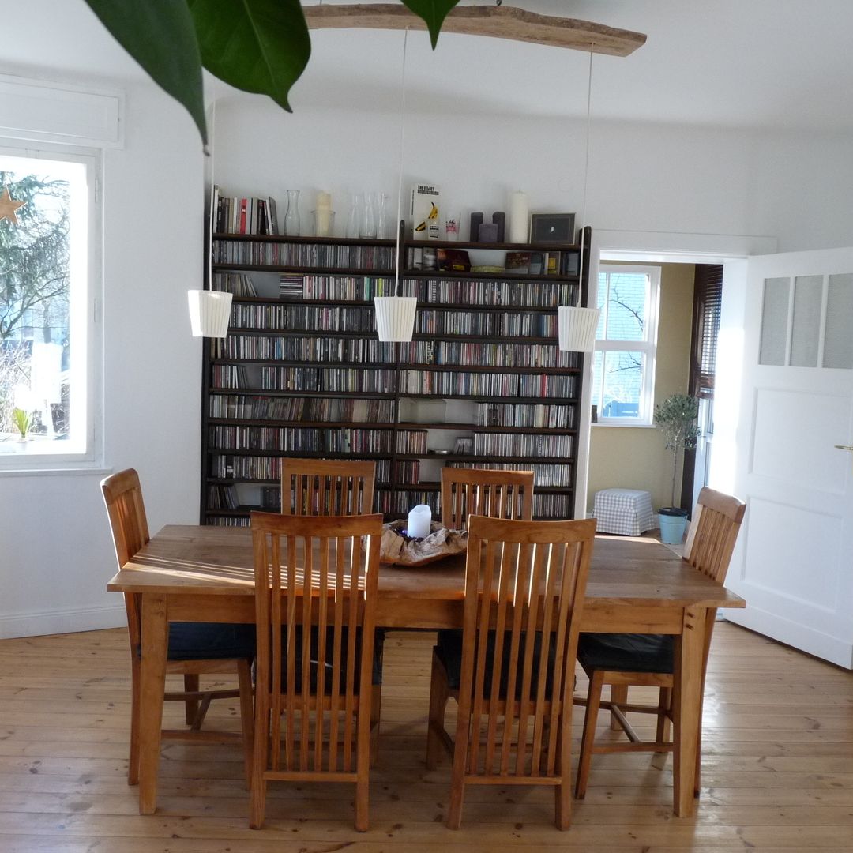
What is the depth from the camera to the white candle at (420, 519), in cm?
331.1
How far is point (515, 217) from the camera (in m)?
4.992
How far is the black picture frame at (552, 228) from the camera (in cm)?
504.3
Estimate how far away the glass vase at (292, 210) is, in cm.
493.8
